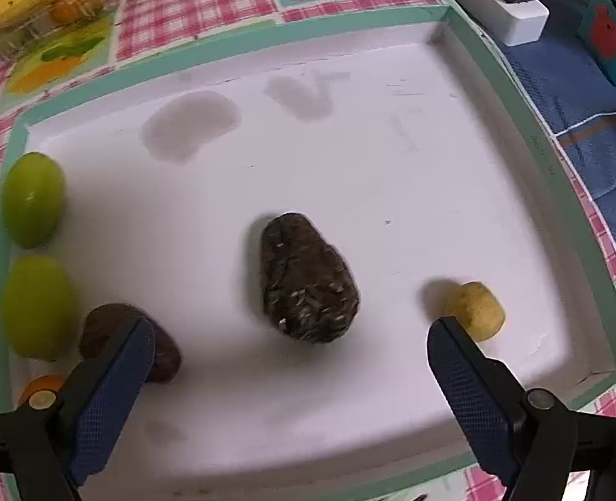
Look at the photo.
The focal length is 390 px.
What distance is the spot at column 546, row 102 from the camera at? About 205 millimetres.
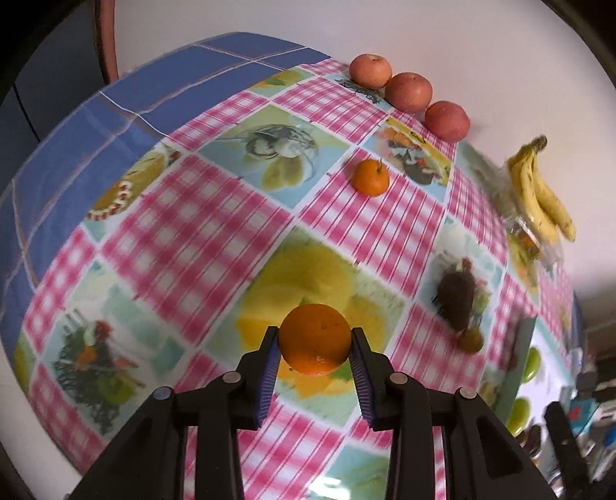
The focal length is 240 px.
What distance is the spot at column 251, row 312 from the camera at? About 156 millimetres.
